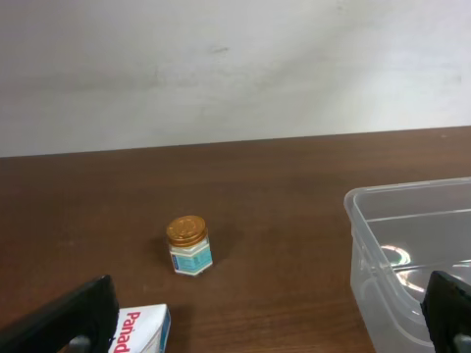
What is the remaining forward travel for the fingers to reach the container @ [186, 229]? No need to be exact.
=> 18 cm.
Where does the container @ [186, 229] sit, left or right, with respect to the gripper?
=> Left.
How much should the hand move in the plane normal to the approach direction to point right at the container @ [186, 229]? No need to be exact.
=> 8 cm to the left, then 11 cm down.
